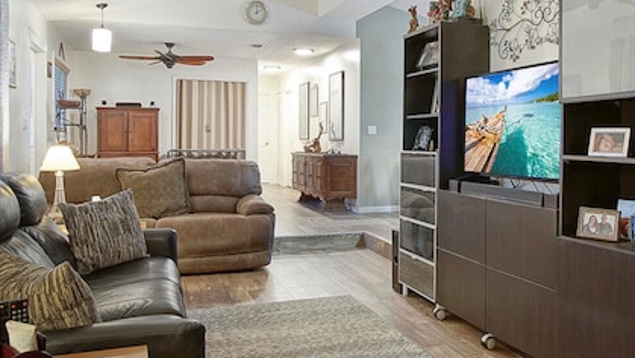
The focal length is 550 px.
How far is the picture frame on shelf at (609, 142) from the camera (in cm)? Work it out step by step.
Edges: (588, 142), (629, 142)
Real size ≈ 17.8 cm
Size in the image = 629 - 588 = 41 px
Depth = focal length * real size / size in the image = 550 * 17.8 / 41 = 238.8 cm
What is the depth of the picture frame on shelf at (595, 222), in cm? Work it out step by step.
Edges: (577, 224), (619, 224)
Real size ≈ 18.6 cm
Size in the image = 619 - 577 = 42 px
Depth = focal length * real size / size in the image = 550 * 18.6 / 42 = 243.6 cm
